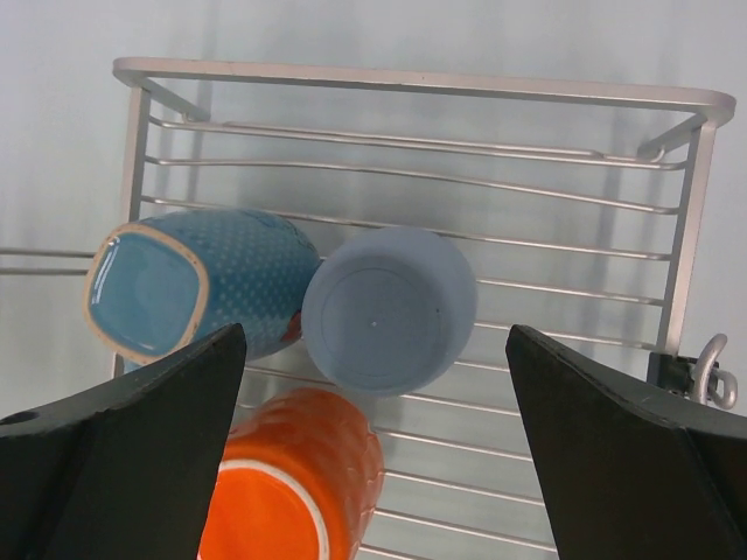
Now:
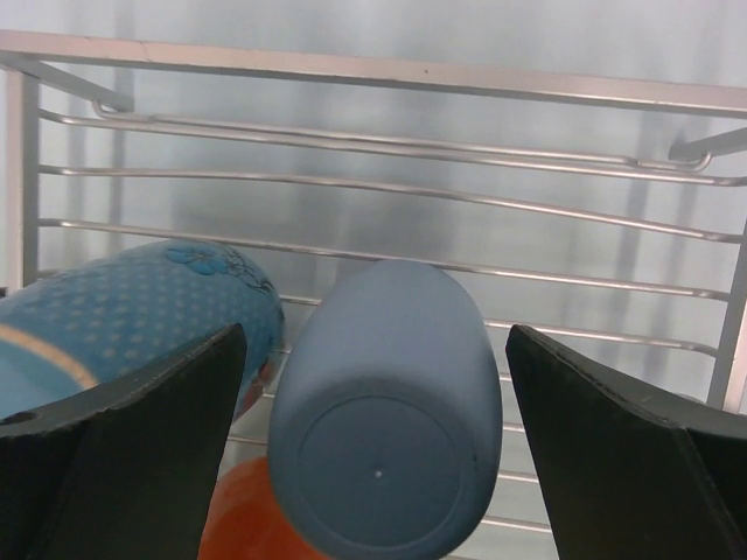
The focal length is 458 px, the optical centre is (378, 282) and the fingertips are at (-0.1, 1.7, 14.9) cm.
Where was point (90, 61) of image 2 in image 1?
[193, 76]
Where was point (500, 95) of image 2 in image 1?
[488, 95]
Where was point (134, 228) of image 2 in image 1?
[206, 204]
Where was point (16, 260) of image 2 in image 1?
[125, 221]
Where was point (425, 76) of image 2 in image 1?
[422, 80]
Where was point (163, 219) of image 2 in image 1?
[227, 197]
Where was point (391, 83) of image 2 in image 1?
[398, 85]
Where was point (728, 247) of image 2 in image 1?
[671, 218]
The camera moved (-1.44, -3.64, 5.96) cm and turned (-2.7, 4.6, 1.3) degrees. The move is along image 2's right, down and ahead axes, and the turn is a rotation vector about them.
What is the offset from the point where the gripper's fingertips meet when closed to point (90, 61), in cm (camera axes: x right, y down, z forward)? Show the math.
In image 1: (193, 76)
Lens distortion: small
Without the rotation = (193, 76) rotated by (2.7, -4.6, -1.3) degrees = (138, 46)
Parallax in x = 138 - 90 = 48 px
Pixels from centre = 138 - 378 = -240 px
Depth = (focal length * move right - pixels from centre * move ahead) / parallax = (458 * (-1.44) - (-240) * 5.96) / 48 = (-659.52 - (-1430.4)) / 48 = 770.88 / 48 = 16.1 cm
Right of the camera ≈ -10.3 cm
Down from the camera ≈ -7.9 cm
Offset = (right, down, depth) - fingertips = (-10.3, -7.9, 16.1) - (-0.1, 1.7, 14.9) = (-10.2, -9.6, 1.2) cm
Between the fingers? no
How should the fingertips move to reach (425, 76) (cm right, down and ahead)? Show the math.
In image 1: (422, 80)
Lens distortion: small
Without the rotation = (422, 80) rotated by (2.7, -4.6, -1.3) degrees = (381, 54)
Parallax in x = 381 - 425 = -44 px
Pixels from centre = 381 - 378 = 3 px
Depth = (focal length * move right - pixels from centre * move ahead) / parallax = (458 * (-1.44) - 3 * 5.96) / (-44) = (-659.52 - 17.88) / (-44) = -677.4 / (-44) = 15.4 cm
Right of the camera = (x - centre x) * depth / focal length = (425 - 378) * 15.4 / 458 = 1.6 cm
Down from the camera = (y - centre y) * depth / focal length = (76 - 282) * 15.4 / 458 = -6.9 cm
Offset = (right, down, depth) - fingertips = (1.6, -6.9, 15.4) - (-0.1, 1.7, 14.9) = (1.7, -8.6, 0.5) cm
Between the fingers? no
